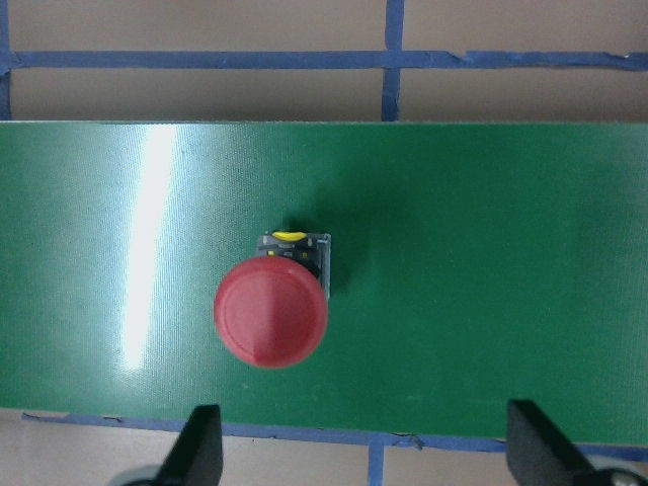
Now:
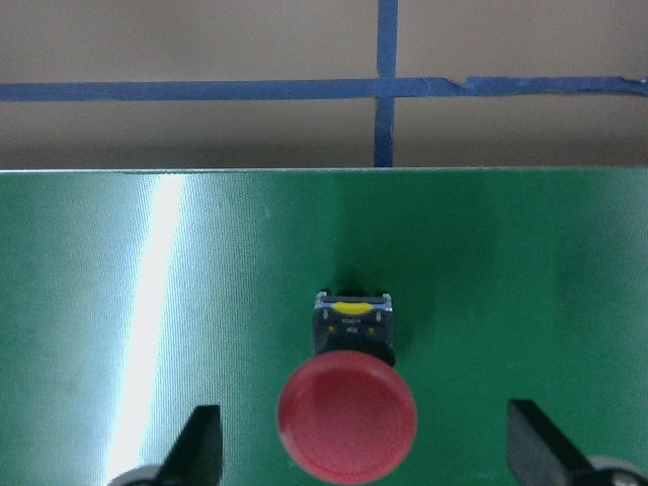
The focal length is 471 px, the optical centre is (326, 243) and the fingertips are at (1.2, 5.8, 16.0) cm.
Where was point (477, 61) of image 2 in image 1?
[476, 36]
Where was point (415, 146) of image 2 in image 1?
[419, 113]
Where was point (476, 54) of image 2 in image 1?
[475, 29]
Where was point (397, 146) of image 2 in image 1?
[402, 113]
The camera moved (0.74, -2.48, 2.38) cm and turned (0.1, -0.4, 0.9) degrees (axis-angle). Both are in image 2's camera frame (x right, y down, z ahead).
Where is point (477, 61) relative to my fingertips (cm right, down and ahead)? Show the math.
Match in image 1: (476, 36)
Lens distortion: small
With the camera's turn undone = (476, 36) rotated by (-0.1, 0.4, -0.9) degrees = (476, 34)
Disparity in y = 34 - 61 = -27 px
Pixels from centre = 34 - 243 = -209 px
Depth = (focal length × move down - pixels from centre × move ahead) / disparity = (471 × (-2.48) - (-209) × 2.38) / (-27) = (-1168.08 - (-497.42)) / (-27) = -670.66 / (-27) = 24.8 cm
Right of the camera = (x - centre x) × depth / focal length = (477 - 326) × 24.8 / 471 = 8.0 cm
Down from the camera = (y - centre y) × depth / focal length = (61 - 243) × 24.8 / 471 = -9.6 cm
Offset = (right, down, depth) - fingertips = (8.0, -9.6, 24.8) - (1.2, 5.8, 16.0) = (6.8, -15.4, 8.8) cm
Between the fingers? no
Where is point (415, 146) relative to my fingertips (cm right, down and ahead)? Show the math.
Match in image 1: (419, 113)
Lens distortion: small
With the camera's turn undone = (419, 113) rotated by (-0.1, 0.4, -0.9) degrees = (420, 112)
Disparity in y = 112 - 146 = -34 px
Pixels from centre = 112 - 243 = -131 px
Depth = (focal length × move down - pixels from centre × move ahead) / disparity = (471 × (-2.48) - (-131) × 2.38) / (-34) = (-1168.08 - (-311.78)) / (-34) = -856.3 / (-34) = 25.2 cm
Right of the camera = (x - centre x) × depth / focal length = (415 - 326) × 25.2 / 471 = 4.8 cm
Down from the camera = (y - centre y) × depth / focal length = (146 - 243) × 25.2 / 471 = -5.2 cm
Offset = (right, down, depth) - fingertips = (4.8, -5.2, 25.2) - (1.2, 5.8, 16.0) = (3.6, -11.0, 9.2) cm
Between the fingers? no
